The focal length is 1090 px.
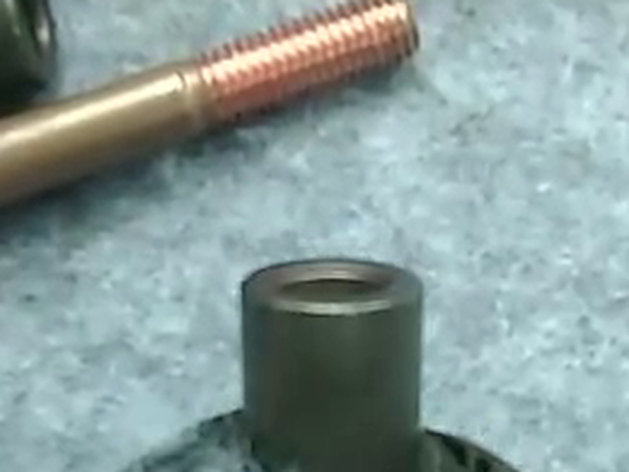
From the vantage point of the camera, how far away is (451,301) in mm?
140

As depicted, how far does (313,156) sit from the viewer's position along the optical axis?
141mm

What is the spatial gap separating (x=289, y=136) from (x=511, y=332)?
0.126ft

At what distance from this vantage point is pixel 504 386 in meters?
0.14

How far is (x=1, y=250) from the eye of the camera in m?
0.14

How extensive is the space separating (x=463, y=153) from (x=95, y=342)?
53 mm

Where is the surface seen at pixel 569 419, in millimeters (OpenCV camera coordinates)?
(33, 24, 139)

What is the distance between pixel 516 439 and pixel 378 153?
0.04 metres

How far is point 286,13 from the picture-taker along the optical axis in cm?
14.2

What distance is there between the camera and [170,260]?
0.14 m

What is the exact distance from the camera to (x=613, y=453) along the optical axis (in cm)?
13.9

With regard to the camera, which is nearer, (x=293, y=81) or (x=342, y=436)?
(x=342, y=436)

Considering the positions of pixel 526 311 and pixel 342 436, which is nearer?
pixel 342 436

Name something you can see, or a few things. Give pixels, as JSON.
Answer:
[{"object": "held sleeve", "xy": [332, 352]}]

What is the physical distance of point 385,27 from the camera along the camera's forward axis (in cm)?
13.5

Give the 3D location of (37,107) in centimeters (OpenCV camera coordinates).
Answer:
(-3.3, -1.5, 13.5)

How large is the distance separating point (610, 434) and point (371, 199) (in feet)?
0.14
